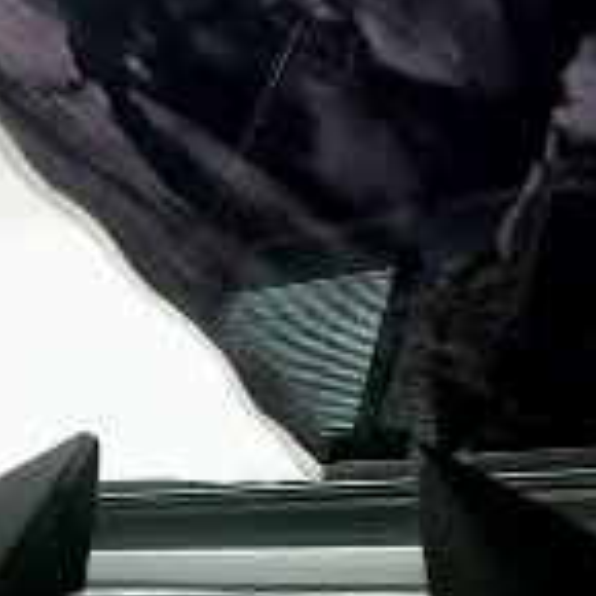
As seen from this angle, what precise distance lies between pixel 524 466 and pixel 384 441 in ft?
0.143

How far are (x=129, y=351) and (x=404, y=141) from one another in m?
0.125

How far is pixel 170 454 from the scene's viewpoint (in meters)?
0.341

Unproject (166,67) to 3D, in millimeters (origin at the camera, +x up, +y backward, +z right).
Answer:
(54, -220, -31)

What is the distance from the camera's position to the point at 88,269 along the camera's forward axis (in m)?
0.277

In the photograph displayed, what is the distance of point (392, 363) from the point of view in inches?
10.93

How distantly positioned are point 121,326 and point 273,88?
107 millimetres

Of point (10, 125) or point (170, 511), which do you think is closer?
point (10, 125)

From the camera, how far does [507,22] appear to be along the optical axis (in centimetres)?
19.5

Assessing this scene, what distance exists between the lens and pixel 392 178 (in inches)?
9.01

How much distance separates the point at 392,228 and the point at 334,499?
133 mm

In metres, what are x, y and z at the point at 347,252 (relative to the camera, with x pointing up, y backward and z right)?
(0.012, -0.250, 0.013)

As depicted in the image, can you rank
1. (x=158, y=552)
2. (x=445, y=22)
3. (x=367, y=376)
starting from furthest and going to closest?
(x=158, y=552) → (x=367, y=376) → (x=445, y=22)

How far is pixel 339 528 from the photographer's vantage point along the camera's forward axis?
0.340 meters

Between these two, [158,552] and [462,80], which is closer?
[462,80]

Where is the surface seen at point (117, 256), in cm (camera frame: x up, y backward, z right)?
(1.2, -27.1, -5.2)

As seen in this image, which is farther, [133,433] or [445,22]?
[133,433]

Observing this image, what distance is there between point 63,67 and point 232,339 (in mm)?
98

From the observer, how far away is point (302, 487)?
33.4 centimetres

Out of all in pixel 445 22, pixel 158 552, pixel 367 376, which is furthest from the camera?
pixel 158 552

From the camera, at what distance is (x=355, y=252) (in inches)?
9.80

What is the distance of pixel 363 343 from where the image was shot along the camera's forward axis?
274mm

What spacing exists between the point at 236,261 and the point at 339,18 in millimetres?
81
